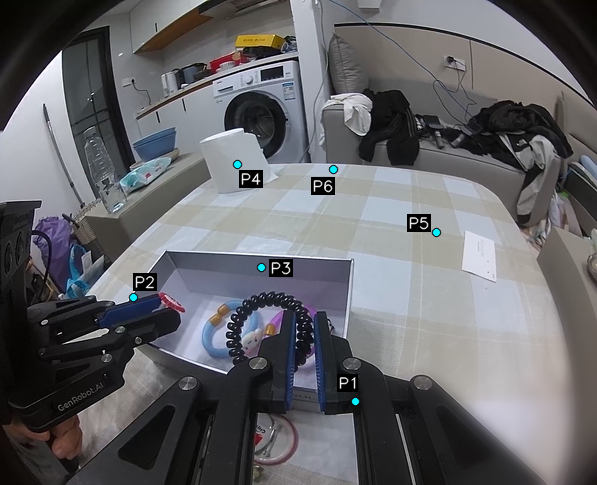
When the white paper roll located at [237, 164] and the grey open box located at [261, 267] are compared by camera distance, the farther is the white paper roll.
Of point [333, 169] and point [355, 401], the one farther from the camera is point [333, 169].
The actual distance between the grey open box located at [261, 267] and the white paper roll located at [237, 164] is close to 31.0 centimetres.
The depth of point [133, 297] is 15.8 centimetres.
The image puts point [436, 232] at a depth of 27.2 centimetres.
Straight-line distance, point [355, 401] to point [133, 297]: 19.2 centimetres.
